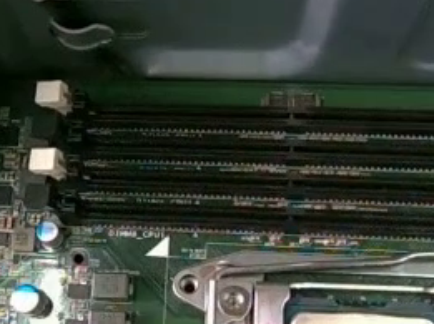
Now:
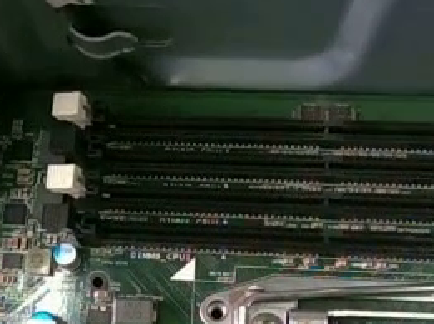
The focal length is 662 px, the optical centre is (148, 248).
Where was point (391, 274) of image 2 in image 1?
[351, 250]
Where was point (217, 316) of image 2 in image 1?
[189, 289]
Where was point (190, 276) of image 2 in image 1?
[164, 253]
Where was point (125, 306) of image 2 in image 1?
[103, 280]
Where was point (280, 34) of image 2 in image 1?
[246, 26]
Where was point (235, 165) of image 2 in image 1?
[207, 149]
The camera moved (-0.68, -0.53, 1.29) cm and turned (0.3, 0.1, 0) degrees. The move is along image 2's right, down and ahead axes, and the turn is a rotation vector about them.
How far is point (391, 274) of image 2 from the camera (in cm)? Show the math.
Match in image 1: (351, 250)
Lens distortion: small
Without the rotation = (351, 250) rotated by (-0.3, -0.1, 0) degrees = (350, 253)
Shift in x = 350 - 391 = -41 px
Pixels from centre = 350 - 148 = 202 px
Depth = (focal length * move right - pixels from centre * move ahead) / shift = (662 * (-0.68) - 202 * 1.29) / (-41) = (-450.16 - 260.58) / (-41) = -710.74 / (-41) = 17.3 cm
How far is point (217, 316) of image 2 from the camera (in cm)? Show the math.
Match in image 1: (189, 289)
Lens distortion: small
Without the rotation = (189, 289) rotated by (-0.3, -0.1, 0) degrees = (188, 292)
Shift in x = 188 - 217 = -29 px
Pixels from centre = 188 - 148 = 40 px
Depth = (focal length * move right - pixels from centre * move ahead) / shift = (662 * (-0.68) - 40 * 1.29) / (-29) = (-450.16 - 51.6) / (-29) = -501.76 / (-29) = 17.3 cm
